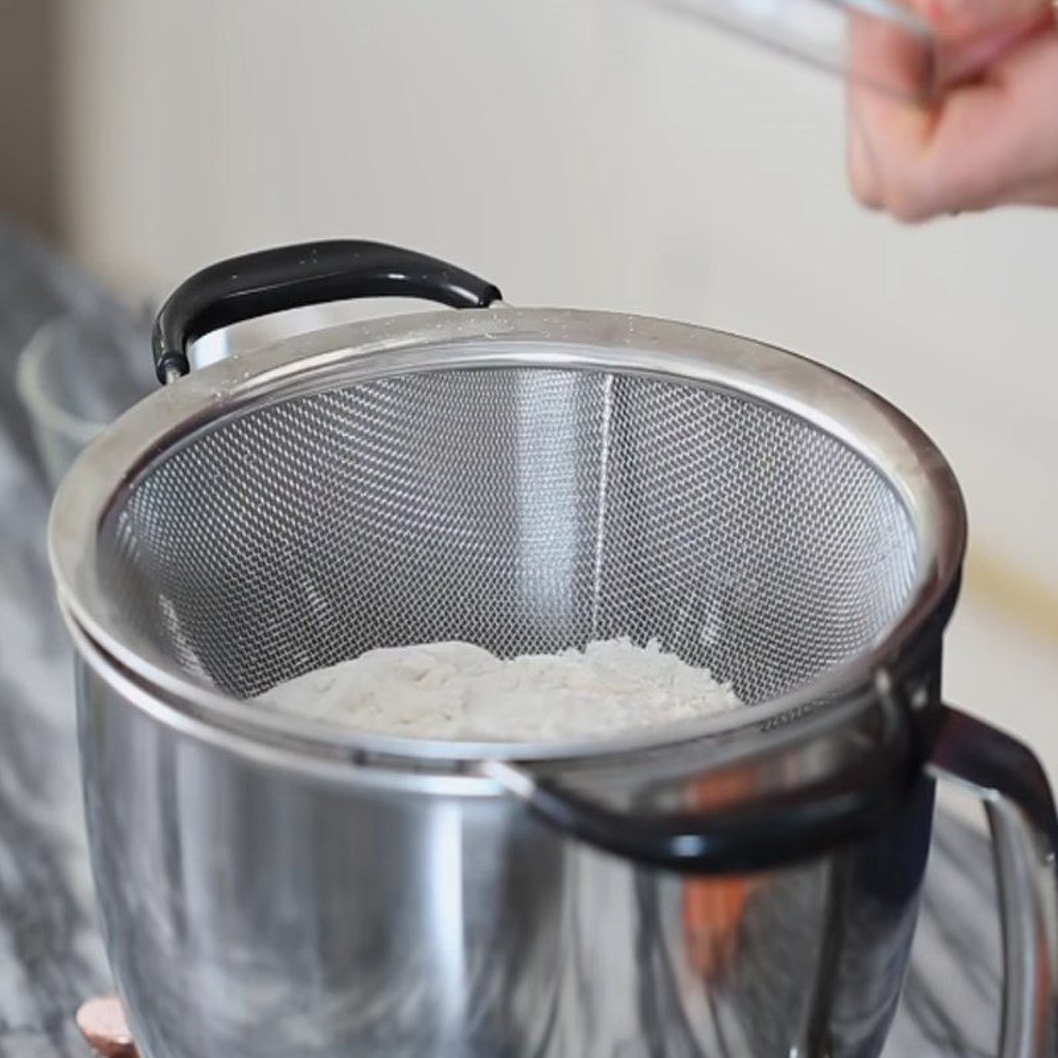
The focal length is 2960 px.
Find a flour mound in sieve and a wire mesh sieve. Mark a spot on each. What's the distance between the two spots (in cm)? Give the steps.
Flour mound in sieve: at (504, 691), depth ≈ 76.4 cm
Wire mesh sieve: at (507, 530), depth ≈ 80.4 cm
Offset across the image ≈ 4.1 cm
Depth offset = 80.4 − 76.4 = 4.0 cm
Distance = √(offset across the image² + depth offset²) = √(4.1² + 4.0²) = 5.7 cm
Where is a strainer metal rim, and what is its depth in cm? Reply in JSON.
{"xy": [512, 352], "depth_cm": 77.7}
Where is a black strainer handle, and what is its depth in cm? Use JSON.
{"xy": [302, 290], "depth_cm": 79.2}
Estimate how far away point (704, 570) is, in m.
0.790
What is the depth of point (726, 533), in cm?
78.4
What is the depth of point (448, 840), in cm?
62.1
